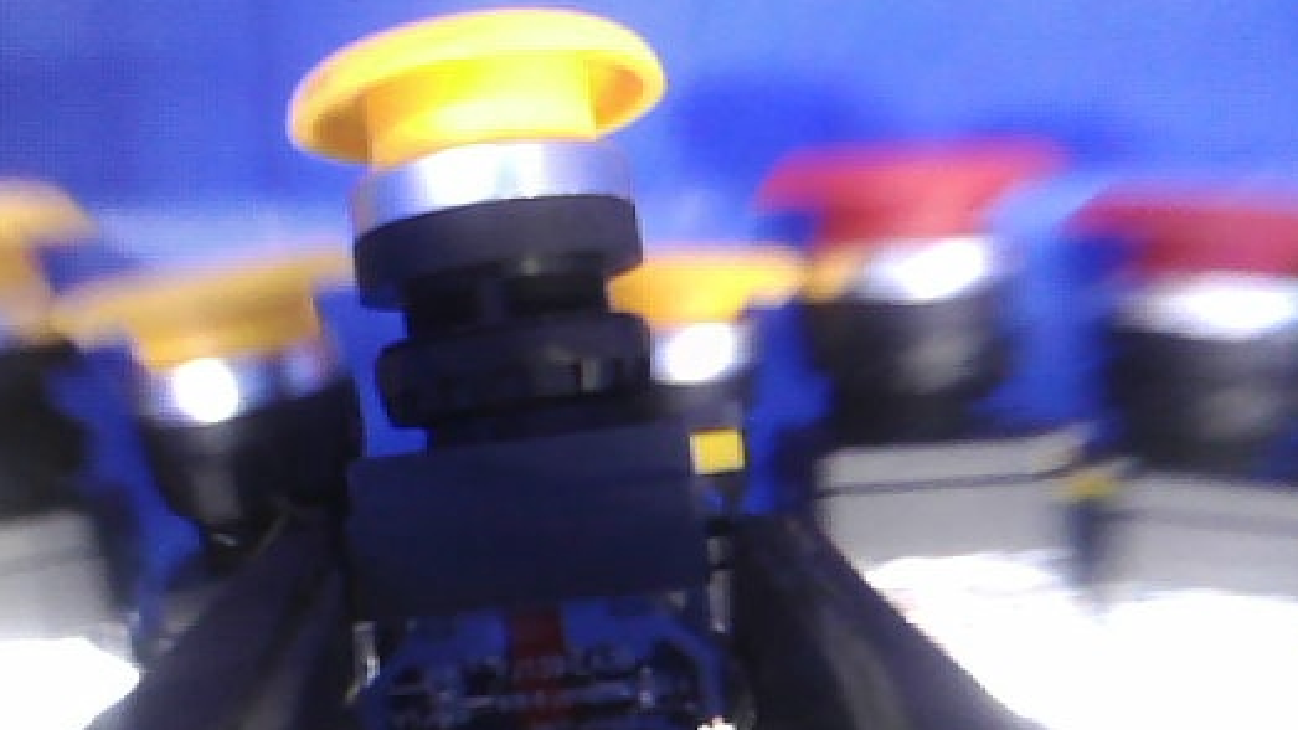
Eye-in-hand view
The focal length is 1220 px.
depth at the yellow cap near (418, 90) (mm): 121
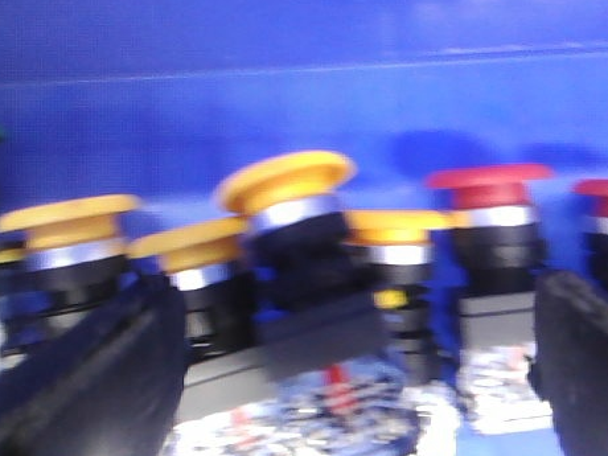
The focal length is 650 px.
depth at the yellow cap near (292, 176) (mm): 170
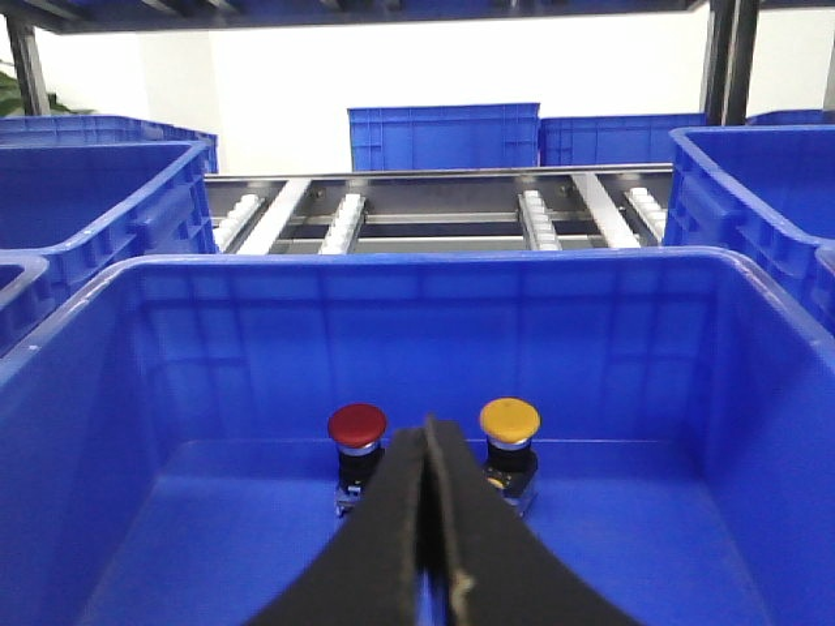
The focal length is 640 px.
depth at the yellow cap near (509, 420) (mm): 408
